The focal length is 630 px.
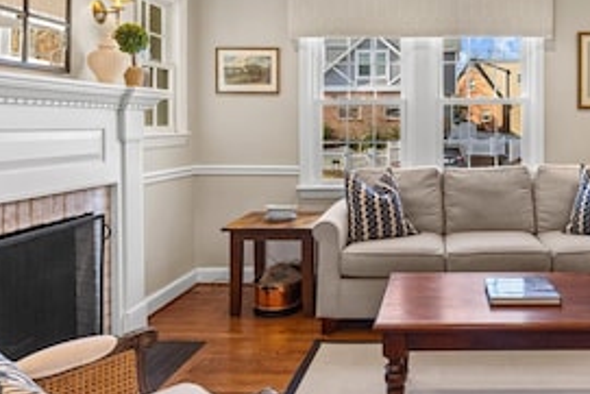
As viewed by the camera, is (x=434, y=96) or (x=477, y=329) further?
(x=434, y=96)

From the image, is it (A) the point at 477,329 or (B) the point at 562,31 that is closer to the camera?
(A) the point at 477,329

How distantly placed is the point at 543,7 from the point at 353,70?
1510 millimetres

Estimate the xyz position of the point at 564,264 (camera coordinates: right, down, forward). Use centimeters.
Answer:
(160, 41, 353)

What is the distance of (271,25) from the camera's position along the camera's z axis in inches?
192

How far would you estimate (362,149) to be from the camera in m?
4.88

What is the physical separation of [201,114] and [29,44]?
1949mm

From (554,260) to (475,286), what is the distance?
0.92 m

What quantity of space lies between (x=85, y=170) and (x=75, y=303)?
2.18ft

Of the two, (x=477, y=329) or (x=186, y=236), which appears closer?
(x=477, y=329)

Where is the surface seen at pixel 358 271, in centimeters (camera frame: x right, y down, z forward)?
(40, 43, 378)

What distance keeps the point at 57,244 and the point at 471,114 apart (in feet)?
9.48

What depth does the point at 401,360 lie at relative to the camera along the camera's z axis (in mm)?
2458

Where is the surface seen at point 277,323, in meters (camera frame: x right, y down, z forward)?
(-0.06, 0.77, 4.11)

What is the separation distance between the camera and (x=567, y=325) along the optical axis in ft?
7.46

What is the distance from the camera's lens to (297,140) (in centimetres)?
493

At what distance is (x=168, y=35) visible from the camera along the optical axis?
480 centimetres

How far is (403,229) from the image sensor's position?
405 cm

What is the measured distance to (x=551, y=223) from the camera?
4.07 meters

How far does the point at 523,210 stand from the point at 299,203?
1.72 m

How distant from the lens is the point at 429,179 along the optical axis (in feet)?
14.1
